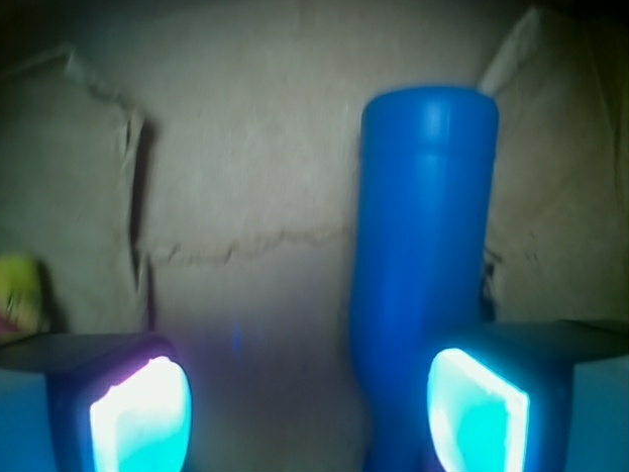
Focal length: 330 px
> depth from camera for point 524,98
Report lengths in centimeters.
~10.8 cm.
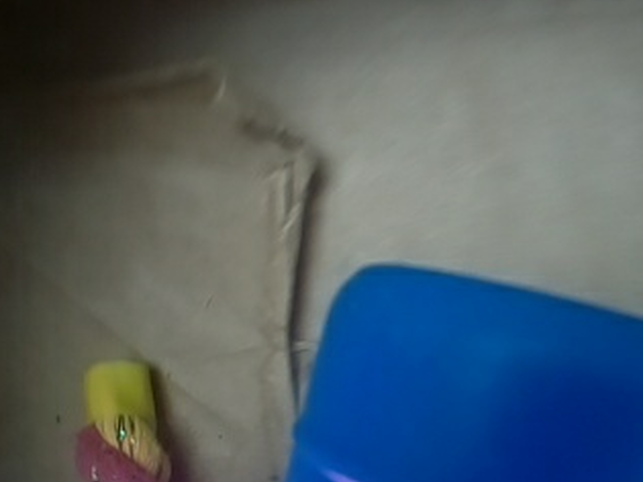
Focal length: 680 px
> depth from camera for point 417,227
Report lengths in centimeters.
~13.5 cm.
